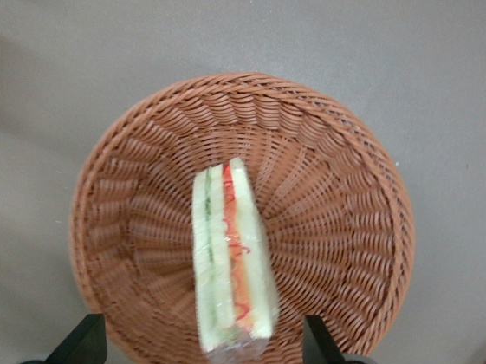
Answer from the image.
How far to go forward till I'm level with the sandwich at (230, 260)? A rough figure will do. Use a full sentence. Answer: Projected onto the approach axis, the distance from the fingertips to the sandwich at (230, 260) comes to 8cm.
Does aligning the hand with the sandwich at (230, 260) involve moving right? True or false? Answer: true
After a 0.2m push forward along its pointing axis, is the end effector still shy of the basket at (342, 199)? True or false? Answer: false
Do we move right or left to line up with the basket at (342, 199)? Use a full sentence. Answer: The lateral correction needed for the basket at (342, 199) is to the right.
